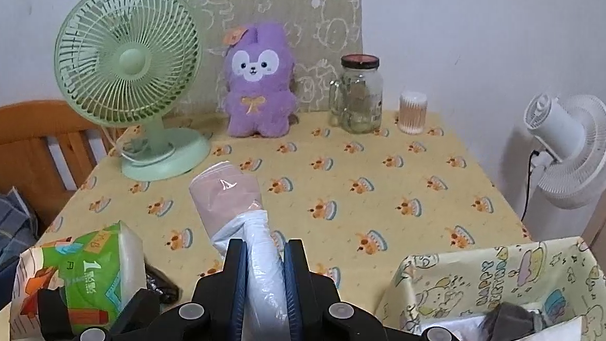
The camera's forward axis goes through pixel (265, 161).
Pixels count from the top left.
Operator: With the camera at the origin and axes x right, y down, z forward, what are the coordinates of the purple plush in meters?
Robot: [-0.008, -0.146, 0.571]
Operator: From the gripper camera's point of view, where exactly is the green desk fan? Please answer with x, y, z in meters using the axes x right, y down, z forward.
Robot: [-0.174, -0.126, 0.384]
